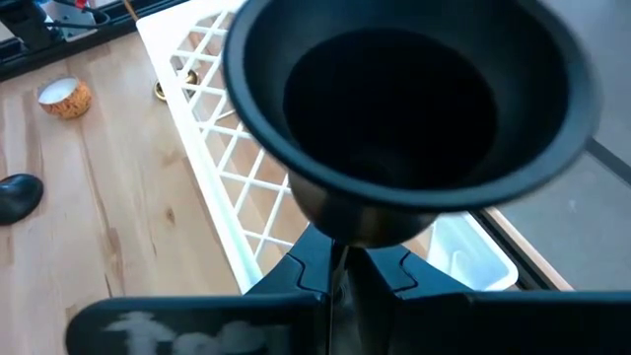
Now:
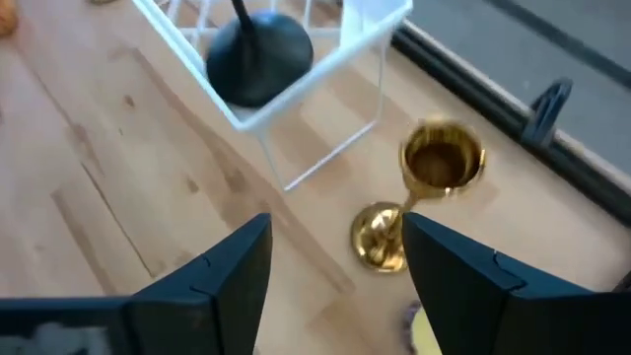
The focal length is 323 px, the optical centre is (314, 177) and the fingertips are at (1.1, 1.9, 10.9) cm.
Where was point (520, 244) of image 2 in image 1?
out of view
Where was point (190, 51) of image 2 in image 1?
[247, 253]
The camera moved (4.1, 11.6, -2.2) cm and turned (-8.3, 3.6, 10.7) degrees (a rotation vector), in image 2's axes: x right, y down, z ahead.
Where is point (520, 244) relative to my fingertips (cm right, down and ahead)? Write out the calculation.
Same point in image 1: out of view, so can't triangulate
Depth by eye ~ 29.3 cm
Right of the camera ~ 18.9 cm
Down from the camera ~ 6.1 cm
Offset = (right, down, depth) - fingertips = (18.9, 6.1, 29.3) - (1.1, 1.9, 10.9) = (17.8, 4.2, 18.4) cm
Between the fingers? no
